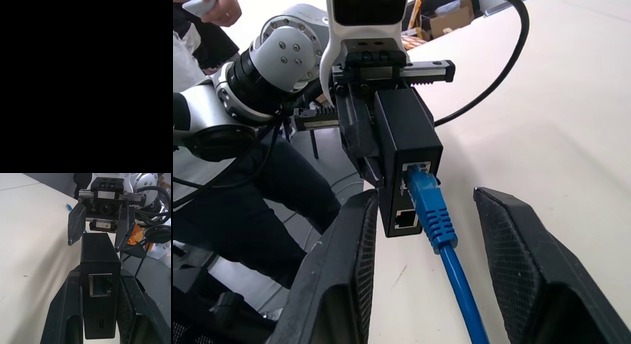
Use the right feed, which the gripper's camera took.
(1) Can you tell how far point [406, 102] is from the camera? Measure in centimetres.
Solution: Looks like 13.1 cm.
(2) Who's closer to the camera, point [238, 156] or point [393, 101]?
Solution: It looks like point [393, 101] is nearer.
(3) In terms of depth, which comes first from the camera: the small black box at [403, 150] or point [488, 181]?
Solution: It's the small black box at [403, 150].
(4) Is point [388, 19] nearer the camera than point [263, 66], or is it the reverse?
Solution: Going with point [388, 19].
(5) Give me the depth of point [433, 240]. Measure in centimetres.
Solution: I'd say 9.7 cm.
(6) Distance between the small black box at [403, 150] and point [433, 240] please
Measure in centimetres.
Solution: Looks like 3.6 cm.
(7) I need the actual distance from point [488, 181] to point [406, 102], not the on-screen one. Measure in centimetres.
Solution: Best guess: 15.5 cm.
